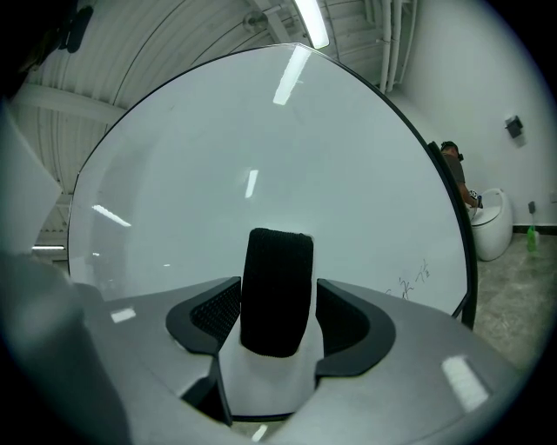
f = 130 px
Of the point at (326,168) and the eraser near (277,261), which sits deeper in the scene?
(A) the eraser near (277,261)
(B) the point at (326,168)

B

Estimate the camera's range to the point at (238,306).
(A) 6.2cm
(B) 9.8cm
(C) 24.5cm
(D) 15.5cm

B

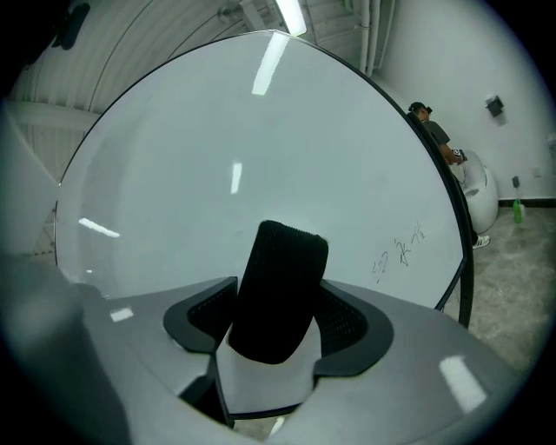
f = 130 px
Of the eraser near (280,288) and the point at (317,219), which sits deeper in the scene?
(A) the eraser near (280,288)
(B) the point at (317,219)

B

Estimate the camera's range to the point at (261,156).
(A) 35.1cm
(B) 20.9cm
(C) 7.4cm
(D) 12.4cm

D

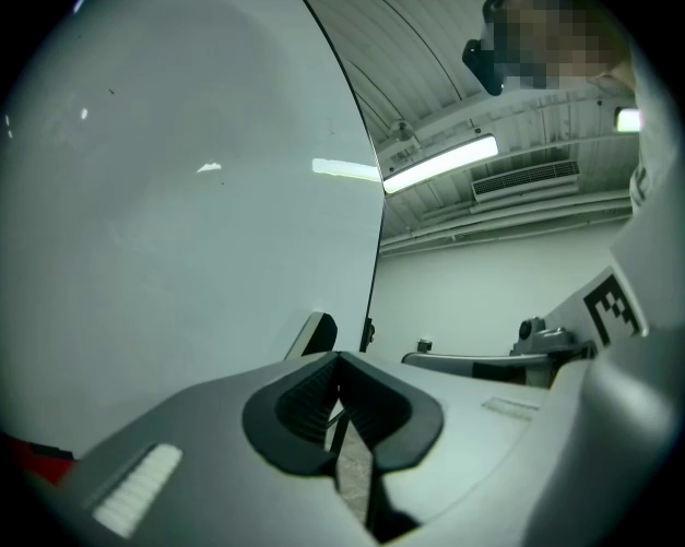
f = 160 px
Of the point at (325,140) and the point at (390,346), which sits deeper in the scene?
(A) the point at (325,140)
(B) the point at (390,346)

B

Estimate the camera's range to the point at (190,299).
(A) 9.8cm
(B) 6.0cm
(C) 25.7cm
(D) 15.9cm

A

